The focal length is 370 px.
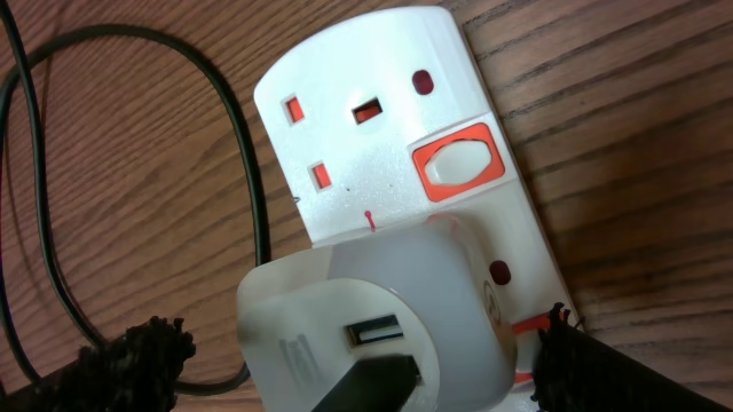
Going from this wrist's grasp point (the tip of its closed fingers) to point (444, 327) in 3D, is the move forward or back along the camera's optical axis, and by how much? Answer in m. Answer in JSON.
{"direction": "back", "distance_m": 0.022}

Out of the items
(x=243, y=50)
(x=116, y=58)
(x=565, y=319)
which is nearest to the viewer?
(x=565, y=319)

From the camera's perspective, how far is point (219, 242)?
0.17 meters

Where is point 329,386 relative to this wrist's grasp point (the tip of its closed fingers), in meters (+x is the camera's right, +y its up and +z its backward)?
(-0.008, -0.007, 0.010)

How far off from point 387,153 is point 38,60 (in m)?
0.22

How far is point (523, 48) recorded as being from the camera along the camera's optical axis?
0.359 ft

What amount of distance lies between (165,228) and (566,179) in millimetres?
180

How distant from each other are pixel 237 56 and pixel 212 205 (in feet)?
0.22

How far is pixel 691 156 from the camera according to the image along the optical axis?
3.85 inches

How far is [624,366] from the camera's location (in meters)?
0.07

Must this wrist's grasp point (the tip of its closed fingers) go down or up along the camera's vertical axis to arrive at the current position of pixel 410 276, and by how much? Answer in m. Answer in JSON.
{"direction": "up", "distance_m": 0.020}

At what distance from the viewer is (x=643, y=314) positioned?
0.11 metres

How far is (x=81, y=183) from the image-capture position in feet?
0.69

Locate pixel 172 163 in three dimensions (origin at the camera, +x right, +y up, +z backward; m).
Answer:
(-0.092, 0.020, -0.178)

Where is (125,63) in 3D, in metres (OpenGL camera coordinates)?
(-0.116, 0.069, -0.179)

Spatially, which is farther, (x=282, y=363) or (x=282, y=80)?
(x=282, y=80)

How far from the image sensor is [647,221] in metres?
0.10

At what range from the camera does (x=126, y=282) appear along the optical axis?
0.21 meters

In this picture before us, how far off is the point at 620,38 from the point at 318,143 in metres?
0.09

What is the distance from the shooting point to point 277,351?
0.294 ft

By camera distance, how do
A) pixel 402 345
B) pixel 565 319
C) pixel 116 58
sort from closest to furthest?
pixel 402 345
pixel 565 319
pixel 116 58

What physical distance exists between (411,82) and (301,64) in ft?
0.12

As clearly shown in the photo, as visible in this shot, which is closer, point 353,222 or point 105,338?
point 353,222

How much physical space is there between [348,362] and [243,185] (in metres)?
0.10

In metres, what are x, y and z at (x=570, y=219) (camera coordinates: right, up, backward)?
(0.063, -0.004, -0.112)

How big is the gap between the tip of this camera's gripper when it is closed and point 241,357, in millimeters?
113

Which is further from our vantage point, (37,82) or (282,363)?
(37,82)
